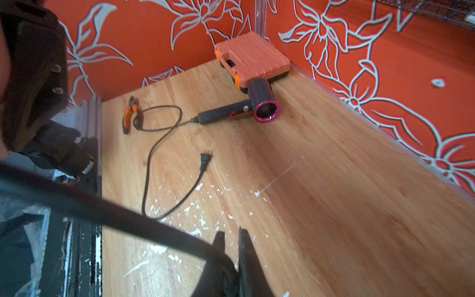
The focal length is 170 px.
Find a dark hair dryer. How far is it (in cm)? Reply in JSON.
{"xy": [263, 104], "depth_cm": 44.4}
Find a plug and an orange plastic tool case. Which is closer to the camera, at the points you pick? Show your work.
Plug: pixel (206, 155), depth: about 43.8 cm
Orange plastic tool case: pixel (249, 58), depth: about 59.3 cm
Compare the depths: 43.8 < 59.3
Closer: plug
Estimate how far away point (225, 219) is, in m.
0.359
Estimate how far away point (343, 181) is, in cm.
37.7
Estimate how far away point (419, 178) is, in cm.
36.4
